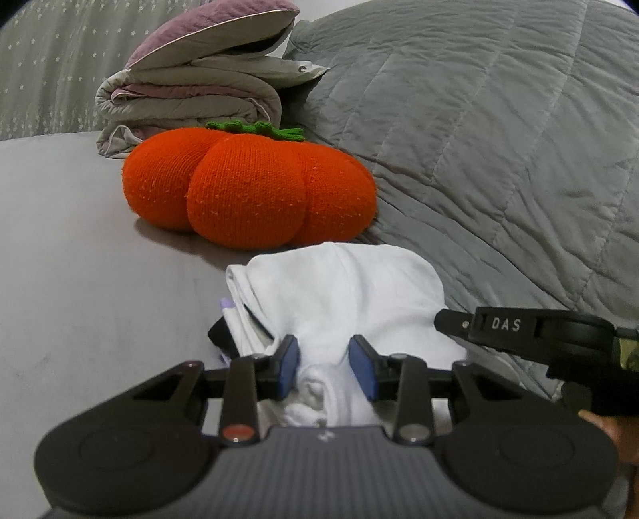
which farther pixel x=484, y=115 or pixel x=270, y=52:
pixel x=270, y=52
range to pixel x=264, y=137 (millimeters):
336
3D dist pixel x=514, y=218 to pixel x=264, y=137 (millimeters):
332
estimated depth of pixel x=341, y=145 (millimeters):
627
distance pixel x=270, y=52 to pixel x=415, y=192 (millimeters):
559
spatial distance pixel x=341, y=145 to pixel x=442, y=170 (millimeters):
289
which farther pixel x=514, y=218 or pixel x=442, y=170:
pixel x=442, y=170
